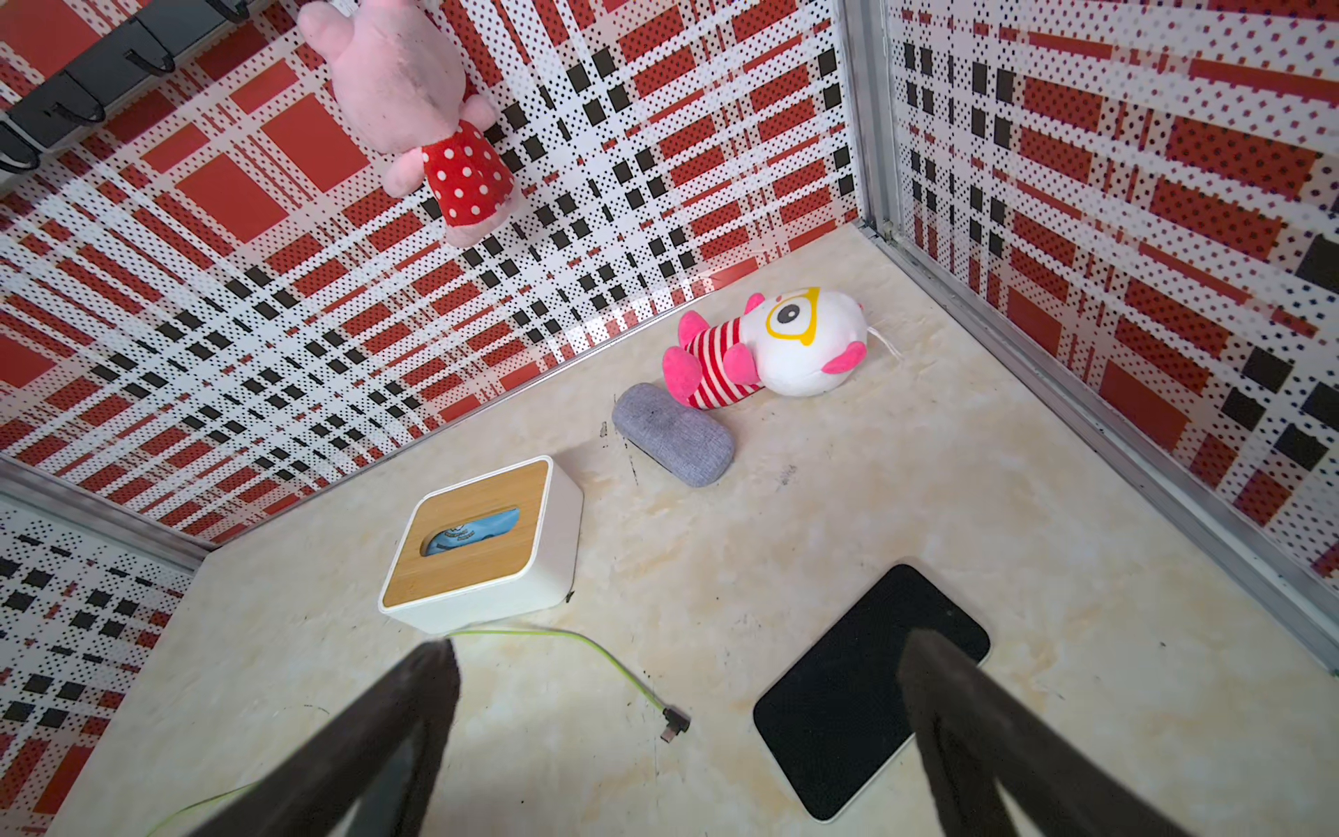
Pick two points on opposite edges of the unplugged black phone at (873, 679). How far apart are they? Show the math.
True size ≈ 14.6 cm
Edge pixels: (783, 772), (951, 600)
Size in the image = √((951 - 783)² + (772 - 600)²) = 240 px
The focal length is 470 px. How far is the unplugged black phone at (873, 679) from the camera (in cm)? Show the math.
Depth = focal length × true size / size in the image = 470 × 14.6 / 240 = 28.6 cm
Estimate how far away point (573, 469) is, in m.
0.53
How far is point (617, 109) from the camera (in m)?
0.52
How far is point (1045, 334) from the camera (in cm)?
43.6
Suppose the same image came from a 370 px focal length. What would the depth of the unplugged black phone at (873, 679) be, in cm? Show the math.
Depth = focal length × true size / size in the image = 370 × 14.6 / 240 = 22.5 cm
